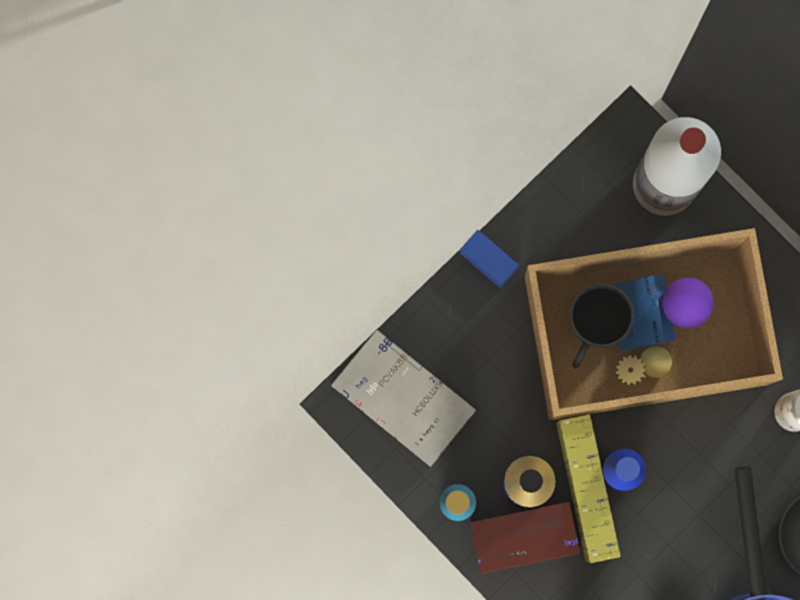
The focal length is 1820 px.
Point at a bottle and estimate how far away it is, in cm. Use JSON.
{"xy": [529, 481], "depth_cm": 232.9}
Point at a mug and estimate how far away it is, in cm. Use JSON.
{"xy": [600, 317], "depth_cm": 245.2}
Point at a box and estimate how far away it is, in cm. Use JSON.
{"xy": [647, 313], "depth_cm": 243.5}
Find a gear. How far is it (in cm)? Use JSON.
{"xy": [636, 372], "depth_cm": 243.7}
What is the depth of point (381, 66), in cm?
320.9
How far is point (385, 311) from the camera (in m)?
3.161
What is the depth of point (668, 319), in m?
2.435
